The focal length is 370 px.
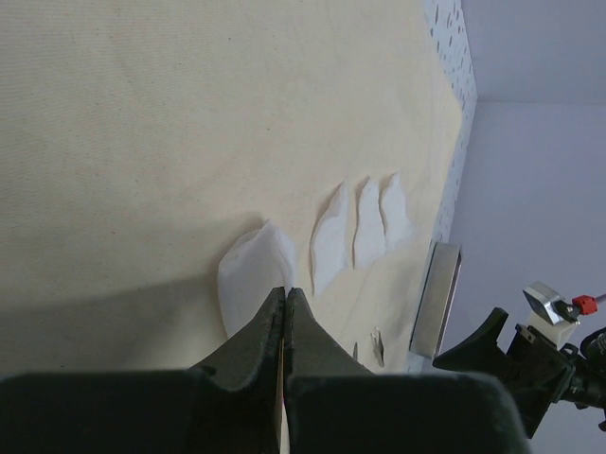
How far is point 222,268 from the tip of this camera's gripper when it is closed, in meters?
0.028

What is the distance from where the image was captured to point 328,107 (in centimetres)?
20.8

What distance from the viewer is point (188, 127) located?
12.4 cm

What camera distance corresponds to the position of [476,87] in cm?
81.7

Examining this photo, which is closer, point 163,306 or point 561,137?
point 163,306

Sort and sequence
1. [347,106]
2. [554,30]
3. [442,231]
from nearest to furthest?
[347,106], [554,30], [442,231]

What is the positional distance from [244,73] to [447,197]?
69.0 cm

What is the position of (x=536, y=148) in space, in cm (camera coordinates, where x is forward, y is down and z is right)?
(86.3, -19.2, 53.7)

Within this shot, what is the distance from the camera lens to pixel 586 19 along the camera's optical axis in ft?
1.598

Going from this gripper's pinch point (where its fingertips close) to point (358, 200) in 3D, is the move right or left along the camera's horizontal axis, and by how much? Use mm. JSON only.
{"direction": "right", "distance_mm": 46}

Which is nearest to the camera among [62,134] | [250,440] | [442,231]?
[250,440]

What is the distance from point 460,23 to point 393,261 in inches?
14.43

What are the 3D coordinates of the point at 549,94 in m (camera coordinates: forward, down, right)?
(0.776, -0.290, 0.512)

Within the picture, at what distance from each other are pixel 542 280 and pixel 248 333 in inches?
37.57

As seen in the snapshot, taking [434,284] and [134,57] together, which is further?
[434,284]

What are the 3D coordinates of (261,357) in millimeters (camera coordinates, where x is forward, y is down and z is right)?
(80, 28, -10)

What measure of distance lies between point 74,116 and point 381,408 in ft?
0.323

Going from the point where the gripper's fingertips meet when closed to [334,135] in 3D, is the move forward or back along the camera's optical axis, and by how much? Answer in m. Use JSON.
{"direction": "forward", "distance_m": 0.073}

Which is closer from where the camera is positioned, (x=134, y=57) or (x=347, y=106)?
(x=134, y=57)

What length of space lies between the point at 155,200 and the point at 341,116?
14.0cm

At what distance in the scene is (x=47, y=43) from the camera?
8.3 cm

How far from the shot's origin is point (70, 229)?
0.315 feet

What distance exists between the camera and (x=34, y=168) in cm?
8.6

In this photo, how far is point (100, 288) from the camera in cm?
10.7

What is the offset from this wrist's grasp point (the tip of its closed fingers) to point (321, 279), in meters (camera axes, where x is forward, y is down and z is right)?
(0.098, 0.009, 0.016)

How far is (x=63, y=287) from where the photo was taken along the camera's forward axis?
9.7 centimetres

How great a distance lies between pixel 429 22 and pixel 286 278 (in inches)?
13.00
